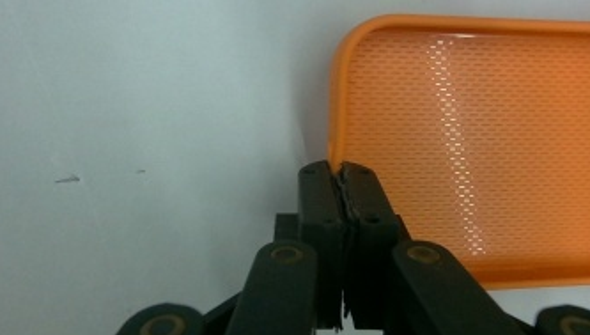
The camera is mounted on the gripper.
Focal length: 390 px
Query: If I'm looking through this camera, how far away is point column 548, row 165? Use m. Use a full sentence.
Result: Point column 548, row 165 has a depth from the camera of 0.107 m.
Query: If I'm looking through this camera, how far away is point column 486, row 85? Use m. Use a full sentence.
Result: Point column 486, row 85 has a depth from the camera of 0.097 m.
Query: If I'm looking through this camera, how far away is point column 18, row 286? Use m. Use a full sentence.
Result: Point column 18, row 286 has a depth from the camera of 0.109 m.
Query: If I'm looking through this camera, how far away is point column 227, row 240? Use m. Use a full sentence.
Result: Point column 227, row 240 has a depth from the camera of 0.116 m.
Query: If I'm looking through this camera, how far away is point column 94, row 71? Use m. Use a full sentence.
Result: Point column 94, row 71 has a depth from the camera of 0.103 m.
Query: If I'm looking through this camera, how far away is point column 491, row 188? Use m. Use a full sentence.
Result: Point column 491, row 188 has a depth from the camera of 0.107 m.
